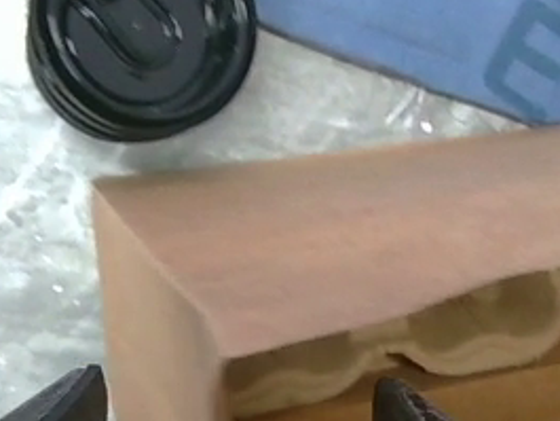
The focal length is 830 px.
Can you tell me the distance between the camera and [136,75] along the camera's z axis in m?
0.344

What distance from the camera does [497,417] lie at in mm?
361

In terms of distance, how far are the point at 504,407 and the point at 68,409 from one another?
0.291 meters

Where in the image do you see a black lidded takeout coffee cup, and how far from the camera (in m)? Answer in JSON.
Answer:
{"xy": [142, 15], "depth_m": 0.341}

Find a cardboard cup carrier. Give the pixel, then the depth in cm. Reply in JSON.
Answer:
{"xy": [411, 343], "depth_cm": 41.3}

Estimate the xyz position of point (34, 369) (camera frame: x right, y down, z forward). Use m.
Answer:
(-0.122, 0.079, 0.403)

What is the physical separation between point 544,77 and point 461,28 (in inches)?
2.19

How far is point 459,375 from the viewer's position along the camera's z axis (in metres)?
0.415

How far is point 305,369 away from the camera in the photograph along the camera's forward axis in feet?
1.291

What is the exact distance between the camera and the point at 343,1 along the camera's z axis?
0.427 m

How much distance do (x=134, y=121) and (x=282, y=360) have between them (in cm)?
13.2

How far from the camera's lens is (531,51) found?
18.05 inches

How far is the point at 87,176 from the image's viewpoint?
405 millimetres

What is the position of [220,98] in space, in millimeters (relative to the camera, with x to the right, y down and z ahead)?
(-24, -45, 343)

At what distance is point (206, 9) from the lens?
351 mm
